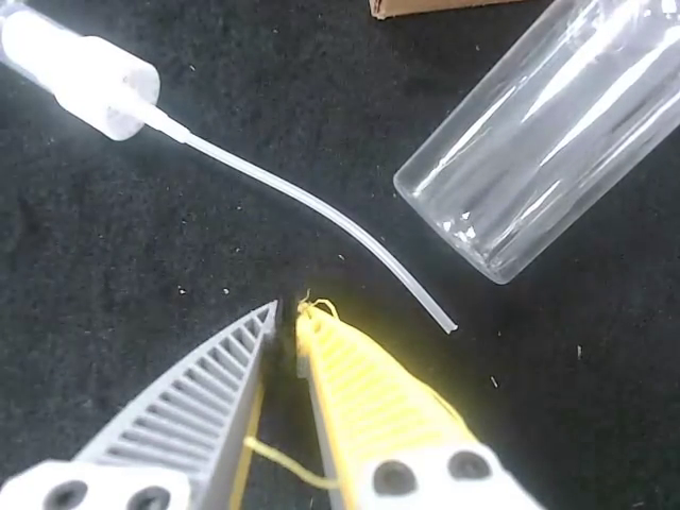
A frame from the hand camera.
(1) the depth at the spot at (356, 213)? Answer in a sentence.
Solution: The depth of the spot at (356, 213) is 15.6 cm.
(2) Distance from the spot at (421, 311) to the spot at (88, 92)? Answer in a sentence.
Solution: The distance separating the spot at (88, 92) and the spot at (421, 311) is roughly 12.1 cm.
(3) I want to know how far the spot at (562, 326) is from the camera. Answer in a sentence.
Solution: Judging by eye, the spot at (562, 326) is 15.3 cm from the camera.
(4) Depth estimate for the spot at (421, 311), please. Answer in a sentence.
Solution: The spot at (421, 311) appears at a camera distance of 15.2 cm.
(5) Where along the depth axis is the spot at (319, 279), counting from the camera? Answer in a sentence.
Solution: The depth of the spot at (319, 279) is 15.5 cm.
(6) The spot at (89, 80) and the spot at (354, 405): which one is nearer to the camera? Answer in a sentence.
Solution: For the spot at (89, 80) versus the spot at (354, 405), closer to the camera is the spot at (354, 405).
